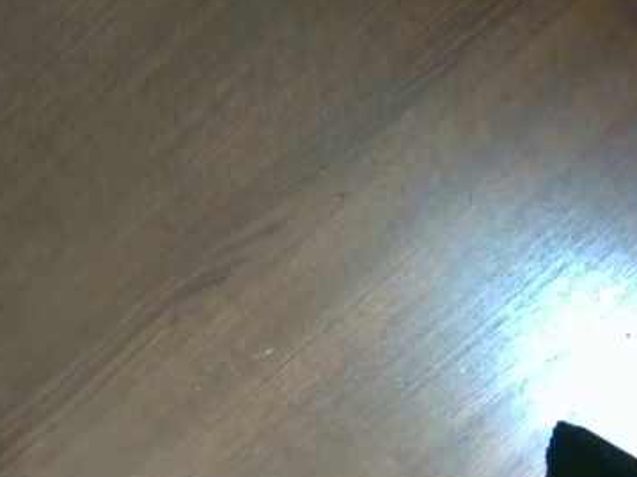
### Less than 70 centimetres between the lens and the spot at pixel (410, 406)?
Yes

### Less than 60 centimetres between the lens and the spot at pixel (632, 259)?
Yes

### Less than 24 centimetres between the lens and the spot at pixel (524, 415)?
No

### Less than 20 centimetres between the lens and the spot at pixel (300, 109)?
No

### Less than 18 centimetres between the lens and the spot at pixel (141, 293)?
No

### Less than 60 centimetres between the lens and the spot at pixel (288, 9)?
Yes

